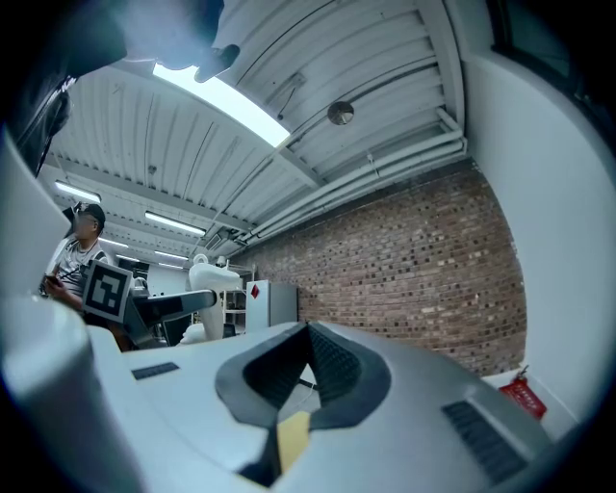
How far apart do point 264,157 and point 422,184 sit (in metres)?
1.876

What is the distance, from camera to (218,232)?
10.494 feet

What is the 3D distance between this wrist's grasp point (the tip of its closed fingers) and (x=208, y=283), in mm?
173

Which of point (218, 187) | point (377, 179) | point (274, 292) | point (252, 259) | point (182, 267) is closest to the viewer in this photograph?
point (377, 179)

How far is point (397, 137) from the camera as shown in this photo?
128.0cm

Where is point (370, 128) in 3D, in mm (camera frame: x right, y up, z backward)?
(642, 1274, -1227)

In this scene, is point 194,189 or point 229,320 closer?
point 194,189

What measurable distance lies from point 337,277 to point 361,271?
1.053ft

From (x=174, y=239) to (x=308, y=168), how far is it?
4.083m

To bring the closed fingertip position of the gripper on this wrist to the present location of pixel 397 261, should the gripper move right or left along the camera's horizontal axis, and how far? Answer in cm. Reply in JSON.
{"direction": "right", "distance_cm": 91.3}

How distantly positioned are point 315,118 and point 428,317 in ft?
7.170

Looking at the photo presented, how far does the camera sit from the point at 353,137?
134.6 centimetres

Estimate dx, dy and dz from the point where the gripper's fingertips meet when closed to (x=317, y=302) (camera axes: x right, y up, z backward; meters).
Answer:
(0.108, -0.674, -1.775)

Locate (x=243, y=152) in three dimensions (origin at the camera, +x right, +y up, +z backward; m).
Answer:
(-0.776, 1.136, -1.461)

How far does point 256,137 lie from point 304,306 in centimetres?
211.2

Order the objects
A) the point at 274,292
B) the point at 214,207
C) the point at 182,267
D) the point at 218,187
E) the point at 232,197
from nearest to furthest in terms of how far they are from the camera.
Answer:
the point at 274,292
the point at 218,187
the point at 232,197
the point at 214,207
the point at 182,267

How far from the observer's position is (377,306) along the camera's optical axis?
1.393 meters

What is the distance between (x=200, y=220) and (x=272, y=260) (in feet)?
6.273

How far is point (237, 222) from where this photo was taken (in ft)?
9.170

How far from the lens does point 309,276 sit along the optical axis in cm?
206.8

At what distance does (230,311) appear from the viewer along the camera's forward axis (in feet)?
7.751

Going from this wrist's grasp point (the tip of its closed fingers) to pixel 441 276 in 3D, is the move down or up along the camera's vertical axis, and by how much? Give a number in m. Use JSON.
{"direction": "down", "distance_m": 0.209}

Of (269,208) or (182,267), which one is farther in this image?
(182,267)

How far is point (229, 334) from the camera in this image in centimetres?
141.7

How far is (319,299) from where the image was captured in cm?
187.5

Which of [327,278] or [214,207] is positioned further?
[214,207]

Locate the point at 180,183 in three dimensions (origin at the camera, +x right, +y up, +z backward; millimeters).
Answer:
(-1995, 1007, -1707)
